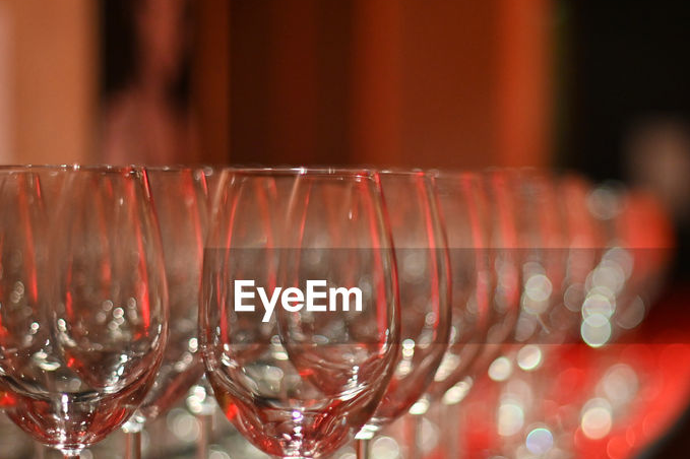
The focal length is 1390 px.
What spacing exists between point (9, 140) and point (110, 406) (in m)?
1.88

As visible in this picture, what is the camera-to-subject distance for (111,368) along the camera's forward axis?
2.54 ft

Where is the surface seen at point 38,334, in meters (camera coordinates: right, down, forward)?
(-0.17, 0.06, 0.77)

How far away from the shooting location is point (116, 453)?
1.31 m

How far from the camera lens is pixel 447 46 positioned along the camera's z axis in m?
5.55

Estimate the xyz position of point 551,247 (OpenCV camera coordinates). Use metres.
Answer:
(0.22, 0.02, 1.46)

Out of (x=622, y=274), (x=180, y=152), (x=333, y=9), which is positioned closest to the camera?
(x=622, y=274)

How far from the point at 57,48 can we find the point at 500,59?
2984 millimetres

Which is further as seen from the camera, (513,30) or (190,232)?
(513,30)

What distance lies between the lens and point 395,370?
82cm

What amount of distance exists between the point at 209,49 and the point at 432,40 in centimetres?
140

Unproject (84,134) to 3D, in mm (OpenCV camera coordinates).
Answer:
(-536, -195, 2914)

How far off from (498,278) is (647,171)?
5923 mm

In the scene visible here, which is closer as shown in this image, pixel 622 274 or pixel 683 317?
pixel 622 274

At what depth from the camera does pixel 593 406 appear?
5.55 ft

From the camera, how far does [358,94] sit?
5321 millimetres

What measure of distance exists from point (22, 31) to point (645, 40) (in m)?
4.88

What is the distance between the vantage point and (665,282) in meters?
4.61

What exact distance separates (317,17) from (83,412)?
181 inches

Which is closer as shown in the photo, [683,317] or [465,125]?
[683,317]

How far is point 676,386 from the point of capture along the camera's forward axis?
1.86m

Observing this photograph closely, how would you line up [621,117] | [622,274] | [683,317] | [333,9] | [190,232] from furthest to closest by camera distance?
[621,117], [333,9], [683,317], [622,274], [190,232]

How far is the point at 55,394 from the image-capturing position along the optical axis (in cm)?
77
